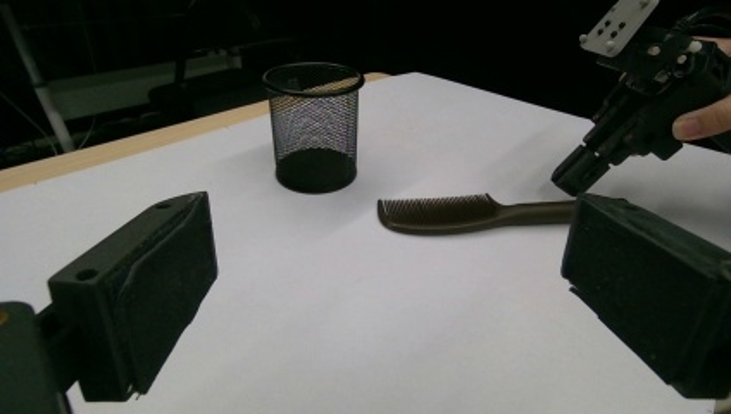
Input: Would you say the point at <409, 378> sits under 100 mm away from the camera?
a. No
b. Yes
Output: a
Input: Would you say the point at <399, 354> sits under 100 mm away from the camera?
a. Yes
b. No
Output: b
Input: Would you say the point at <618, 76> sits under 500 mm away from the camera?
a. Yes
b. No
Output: b
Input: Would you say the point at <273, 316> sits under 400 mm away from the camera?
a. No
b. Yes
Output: b
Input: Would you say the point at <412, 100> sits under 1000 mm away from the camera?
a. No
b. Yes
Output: b
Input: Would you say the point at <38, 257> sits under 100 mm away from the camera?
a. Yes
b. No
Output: b
